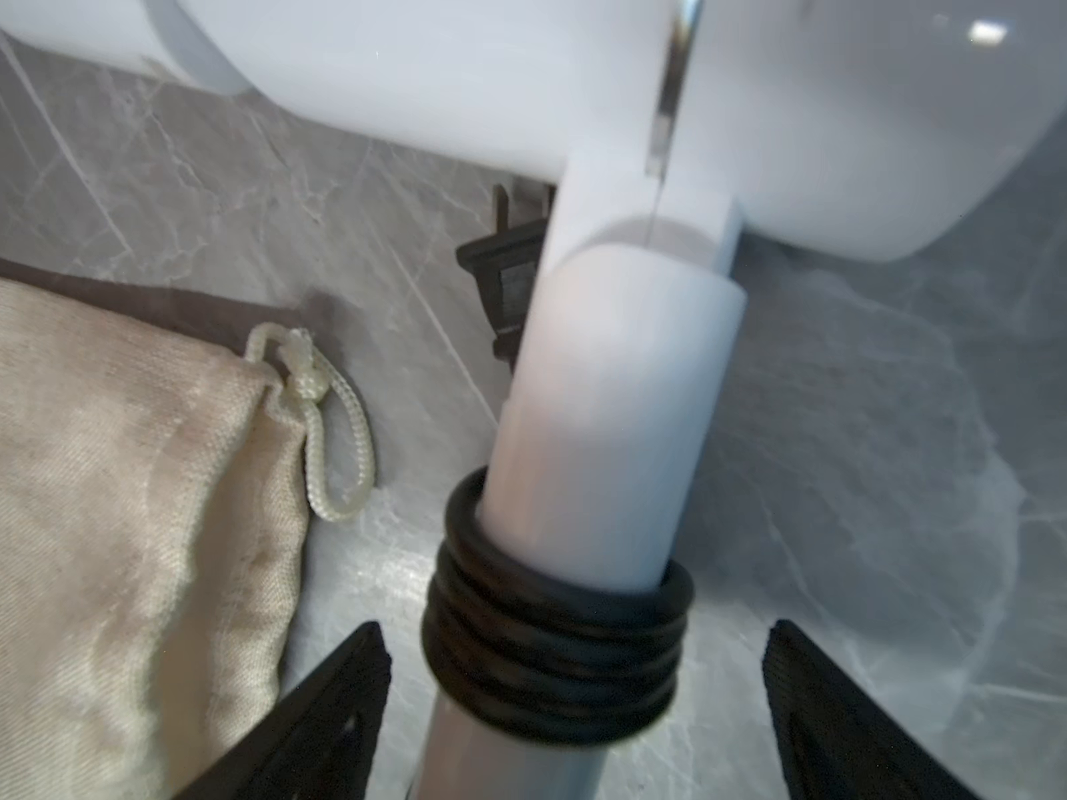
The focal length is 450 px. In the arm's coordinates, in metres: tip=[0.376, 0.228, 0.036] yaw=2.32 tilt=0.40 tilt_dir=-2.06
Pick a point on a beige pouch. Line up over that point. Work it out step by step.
Beige pouch: at (129, 512)
Where the gripper would land: (578, 646)
Offset right in the image ≈ -0.107 m
Offset up in the image ≈ 0.022 m
Image right, in the arm's axes = (cos(yaw), sin(yaw)) = (cos(2.32), sin(2.32)) = (-0.681, 0.732)
Image up, in the arm's axes = (-sin(yaw), cos(yaw)) = (-0.732, -0.681)
Move = offset right * image right + offset up * image up = -0.107 * (-0.681, 0.732) + 0.022 * (-0.732, -0.681) = (0.057, -0.093) m
Target = tip + move = (0.376, 0.228) + (0.057, -0.093) = (0.433, 0.135) m
Length of the move = sqrt(0.057^2 + (-0.093)^2) = 0.109 m
Lined up before the move (within 0.02 m)? 0.109 >= 0.02, so no
